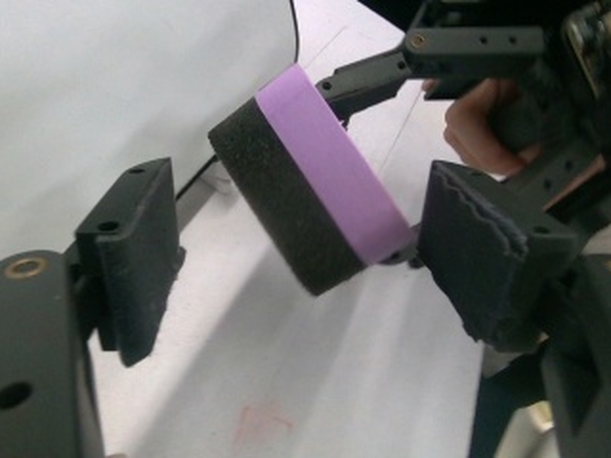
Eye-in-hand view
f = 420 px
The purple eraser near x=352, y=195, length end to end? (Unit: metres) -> 0.049 metres
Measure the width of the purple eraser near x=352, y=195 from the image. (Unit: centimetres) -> 1.3 centimetres
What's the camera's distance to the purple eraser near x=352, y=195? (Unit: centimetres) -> 9.6 centimetres
